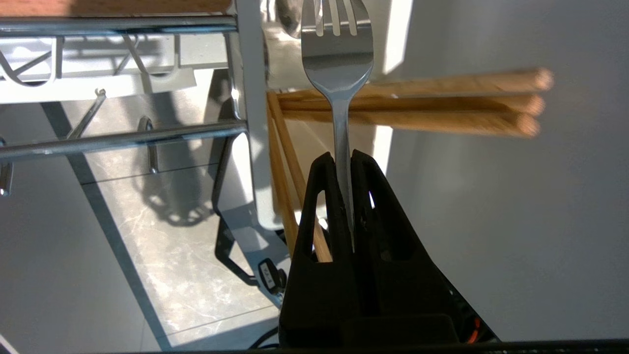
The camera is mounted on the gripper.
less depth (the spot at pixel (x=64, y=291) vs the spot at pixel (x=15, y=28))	the spot at pixel (x=15, y=28)
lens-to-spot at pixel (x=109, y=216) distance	81.2 centimeters
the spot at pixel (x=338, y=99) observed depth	12.0 centimeters
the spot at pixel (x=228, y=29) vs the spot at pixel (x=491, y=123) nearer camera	the spot at pixel (x=491, y=123)
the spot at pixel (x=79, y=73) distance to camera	19.4 centimeters
